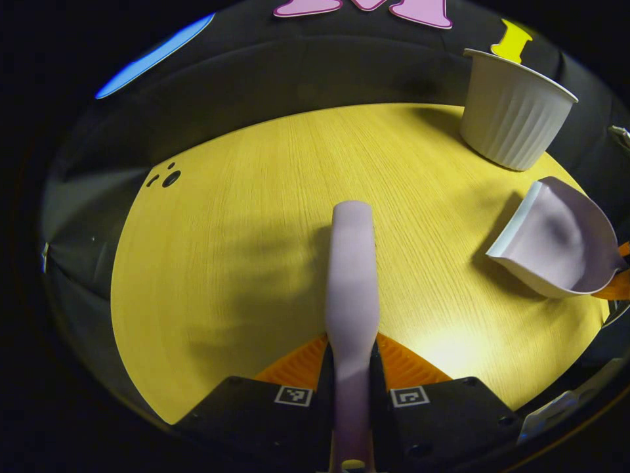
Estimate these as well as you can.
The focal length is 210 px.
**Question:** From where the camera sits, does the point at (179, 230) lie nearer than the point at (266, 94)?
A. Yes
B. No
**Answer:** A

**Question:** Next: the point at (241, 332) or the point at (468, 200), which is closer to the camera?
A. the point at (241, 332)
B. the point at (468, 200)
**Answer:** A

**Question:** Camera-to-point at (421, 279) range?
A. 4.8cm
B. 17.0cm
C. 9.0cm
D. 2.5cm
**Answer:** B

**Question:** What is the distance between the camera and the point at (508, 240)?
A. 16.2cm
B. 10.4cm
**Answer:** A

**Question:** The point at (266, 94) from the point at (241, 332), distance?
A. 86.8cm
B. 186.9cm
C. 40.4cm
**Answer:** C

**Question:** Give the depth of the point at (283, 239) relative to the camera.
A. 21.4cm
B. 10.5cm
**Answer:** A

